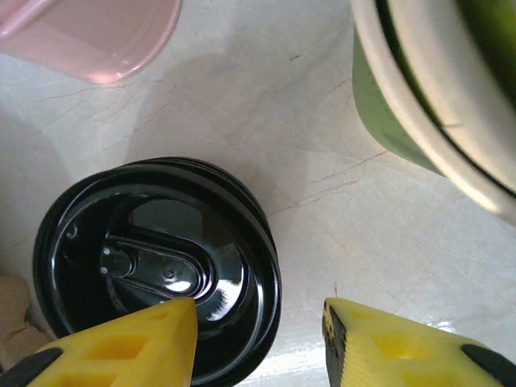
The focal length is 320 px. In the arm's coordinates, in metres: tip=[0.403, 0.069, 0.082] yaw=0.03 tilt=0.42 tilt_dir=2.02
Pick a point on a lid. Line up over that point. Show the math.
Lid: at (157, 258)
Going straight down, the gripper lands at: (266, 294)
Offset right in the picture: about -0.045 m
Offset up in the picture: about 0.008 m
Picture right, in the arm's axes = (cos(yaw), sin(yaw)) = (cos(0.03), sin(0.03)) = (1.000, 0.030)
Picture up, in the arm's axes = (-sin(yaw), cos(yaw)) = (-0.030, 1.000)
Move = offset right * picture right + offset up * picture up = -0.045 * (1.000, 0.030) + 0.008 * (-0.030, 1.000) = (-0.045, 0.007) m
New position = tip + move = (0.403, 0.069) + (-0.045, 0.007) = (0.358, 0.076) m
Distance to move = sqrt((-0.045)^2 + 0.007^2) = 0.046 m
Lined up to begin with (within 0.02 m)? 0.046 >= 0.02, so no
